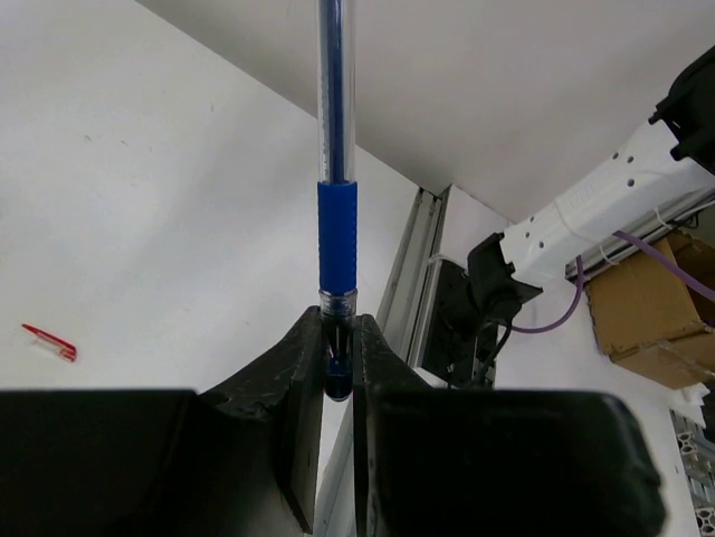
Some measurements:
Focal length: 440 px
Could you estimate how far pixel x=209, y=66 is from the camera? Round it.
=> 67 cm
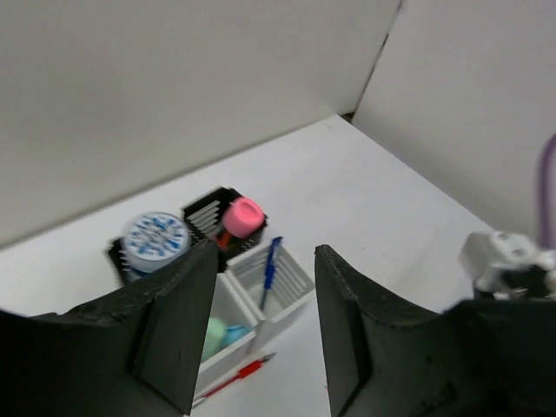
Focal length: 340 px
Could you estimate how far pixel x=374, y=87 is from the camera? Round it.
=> 82 cm
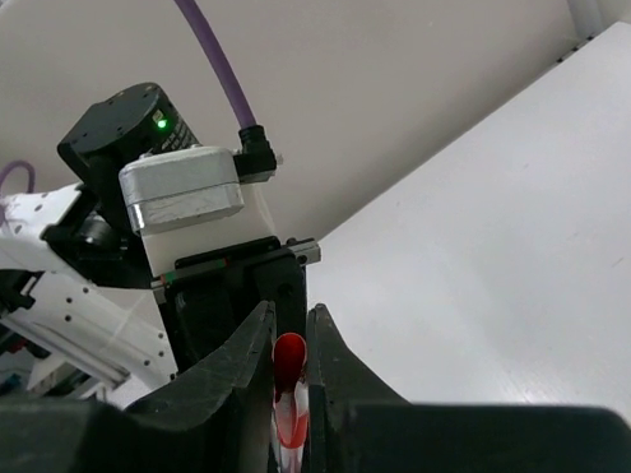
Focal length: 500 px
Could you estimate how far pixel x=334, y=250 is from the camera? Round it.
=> 84 cm
